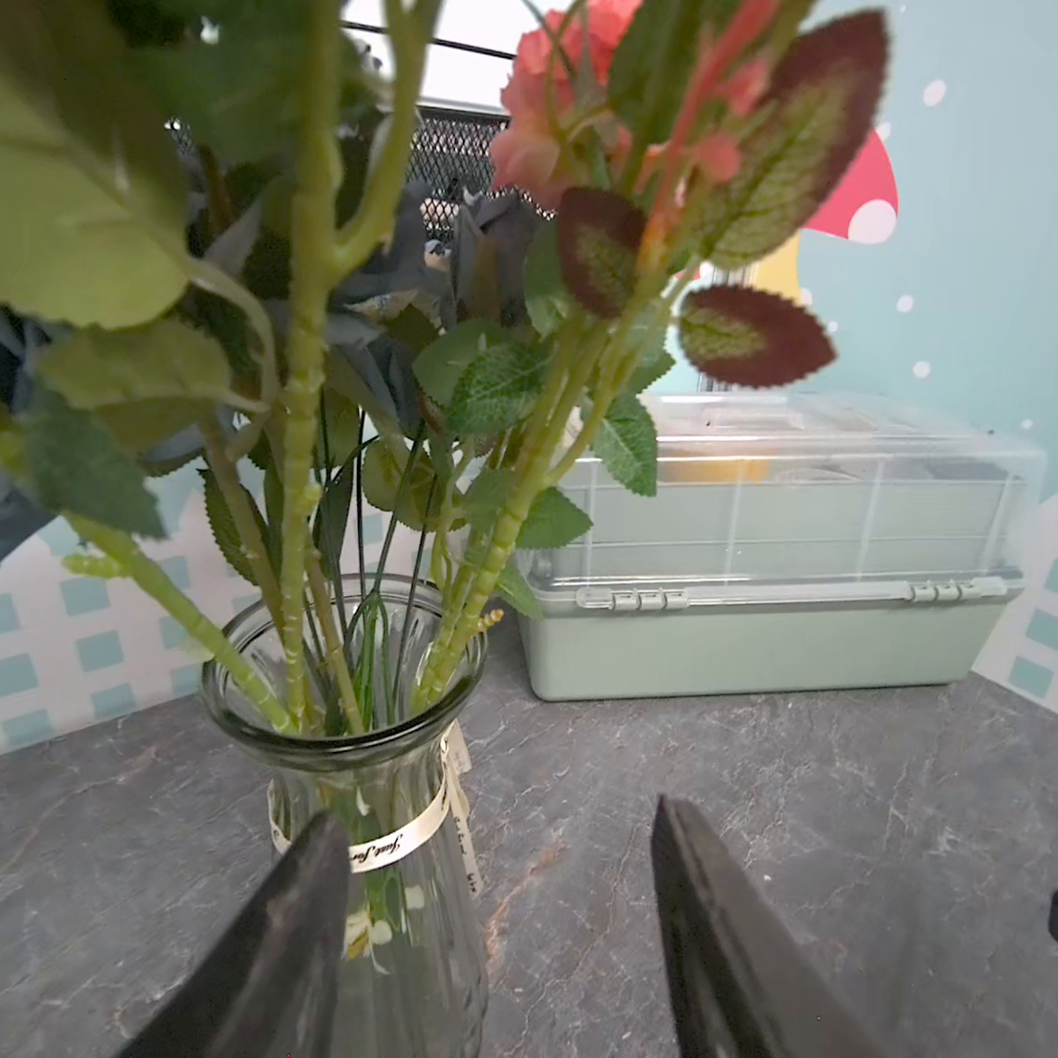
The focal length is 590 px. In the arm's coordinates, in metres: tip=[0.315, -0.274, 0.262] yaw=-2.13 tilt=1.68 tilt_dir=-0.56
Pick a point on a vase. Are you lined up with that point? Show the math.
Vase: at (438, 989)
Going straight down, the gripper lands: below the picture
Gap right in the picture ~ -0.024 m
Gap up in the picture ~ 0.091 m
Picture right, in the arm's axes = (cos(yaw), sin(yaw)) = (cos(-2.13), sin(-2.13)) = (-0.531, -0.848)
Picture up, in the arm's axes = (-sin(yaw), cos(yaw)) = (0.848, -0.531)
Move = gap right * picture right + gap up * picture up = -0.024 * (-0.531, -0.848) + 0.091 * (0.848, -0.531) = (0.090, -0.028) m
Goal = tip + move = (0.315, -0.274) + (0.090, -0.028) = (0.405, -0.302) m
Length of the move = sqrt(0.090**2 + (-0.028)**2) = 0.094 m
Lined up (within 0.02 m)? 0.094 >= 0.02, so no
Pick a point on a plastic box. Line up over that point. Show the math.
Plastic box: at (820, 556)
Going straight down, the gripper lands: below the picture
Gap right in the picture ~ 0.254 m
Gap up in the picture ~ 0.350 m
Picture right, in the arm's axes = (cos(yaw), sin(yaw)) = (cos(-2.13), sin(-2.13)) = (-0.531, -0.848)
Picture up, in the arm's axes = (-sin(yaw), cos(yaw)) = (0.848, -0.531)
Move = gap right * picture right + gap up * picture up = 0.254 * (-0.531, -0.848) + 0.350 * (0.848, -0.531) = (0.162, -0.401) m
Goal = tip + move = (0.315, -0.274) + (0.162, -0.401) = (0.477, -0.675) m
Length of the move = sqrt(0.162**2 + (-0.401)**2) = 0.432 m
Lined up already (within 0.02 m)? 0.432 >= 0.02, so no
